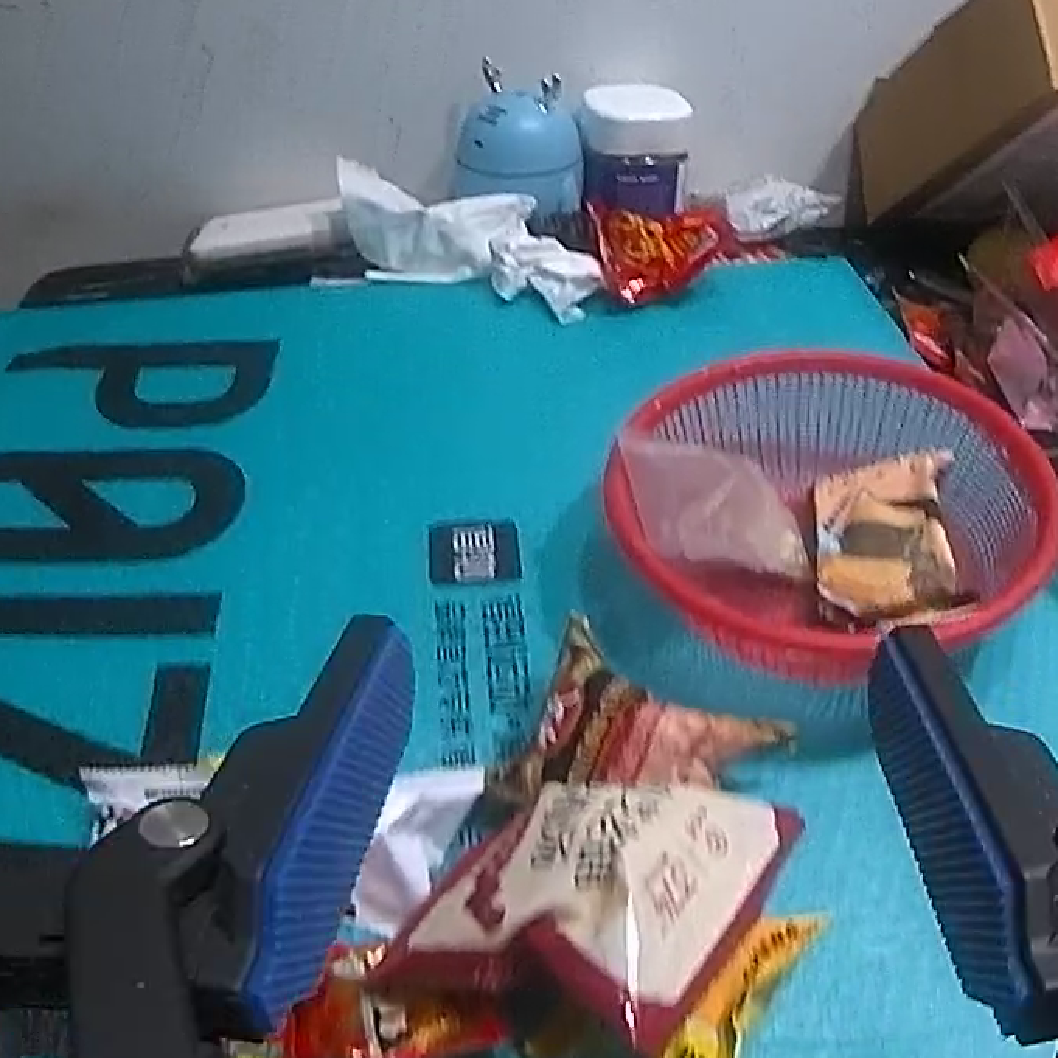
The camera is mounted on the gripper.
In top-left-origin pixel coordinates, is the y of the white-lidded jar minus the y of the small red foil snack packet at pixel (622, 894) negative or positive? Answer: negative
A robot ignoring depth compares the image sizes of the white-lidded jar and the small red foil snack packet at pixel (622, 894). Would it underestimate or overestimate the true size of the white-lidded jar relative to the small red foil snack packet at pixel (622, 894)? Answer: underestimate
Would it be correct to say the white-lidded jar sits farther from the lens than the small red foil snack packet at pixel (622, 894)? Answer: yes
